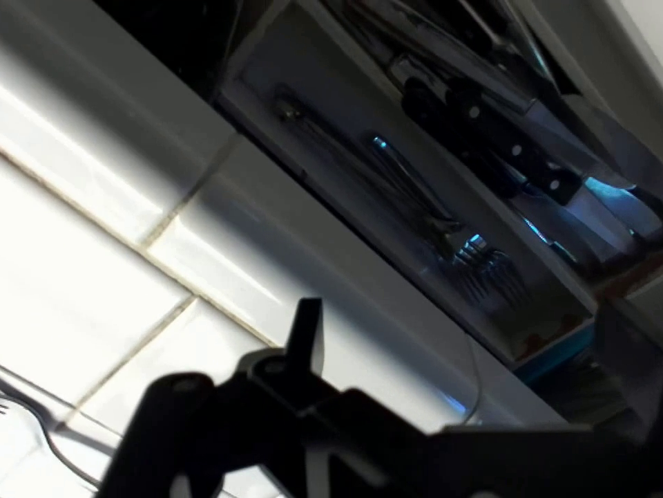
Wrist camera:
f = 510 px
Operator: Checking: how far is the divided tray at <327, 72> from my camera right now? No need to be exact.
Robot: Around 0.31 meters
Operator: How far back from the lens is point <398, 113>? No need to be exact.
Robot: Around 0.32 meters
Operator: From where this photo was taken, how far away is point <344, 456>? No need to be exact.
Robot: Around 0.09 meters
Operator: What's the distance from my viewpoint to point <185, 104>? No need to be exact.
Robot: Around 0.20 meters
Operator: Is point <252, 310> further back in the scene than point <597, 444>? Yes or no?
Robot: Yes
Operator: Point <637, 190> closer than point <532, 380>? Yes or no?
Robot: Yes
